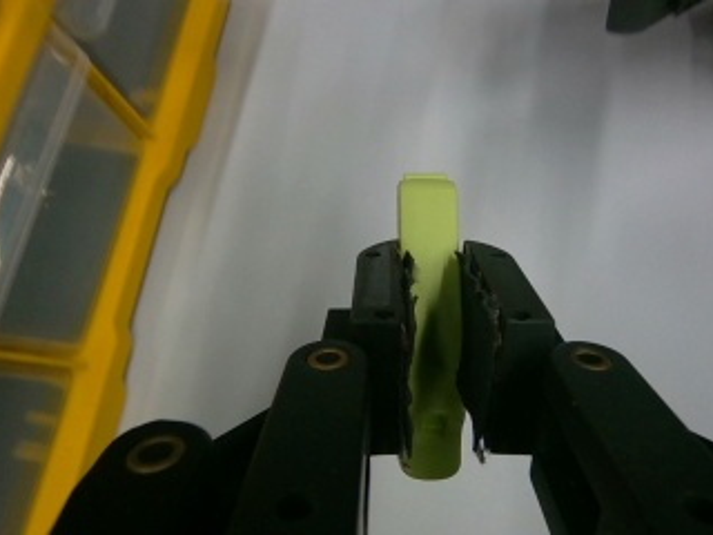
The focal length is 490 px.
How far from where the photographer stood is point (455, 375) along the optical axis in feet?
0.294

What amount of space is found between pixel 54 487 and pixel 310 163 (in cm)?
19.7

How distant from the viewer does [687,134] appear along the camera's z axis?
262 mm

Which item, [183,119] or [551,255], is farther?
[183,119]

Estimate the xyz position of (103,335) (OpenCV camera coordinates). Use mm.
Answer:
(-119, 32, 236)

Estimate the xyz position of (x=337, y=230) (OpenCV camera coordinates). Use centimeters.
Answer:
(-1.0, -2.0, 26.5)

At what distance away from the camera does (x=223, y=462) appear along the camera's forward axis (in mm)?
64

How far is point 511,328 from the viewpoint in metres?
0.070

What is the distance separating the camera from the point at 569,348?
7.1 cm

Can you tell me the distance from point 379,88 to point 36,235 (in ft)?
0.628

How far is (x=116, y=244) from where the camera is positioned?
0.248m

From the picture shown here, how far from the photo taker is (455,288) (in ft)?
0.299

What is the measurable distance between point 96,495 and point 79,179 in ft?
0.656

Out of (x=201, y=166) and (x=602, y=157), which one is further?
(x=201, y=166)

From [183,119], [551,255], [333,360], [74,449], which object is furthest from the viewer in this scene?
[183,119]

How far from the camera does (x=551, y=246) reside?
25.1cm

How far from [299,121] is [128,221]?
0.109 m
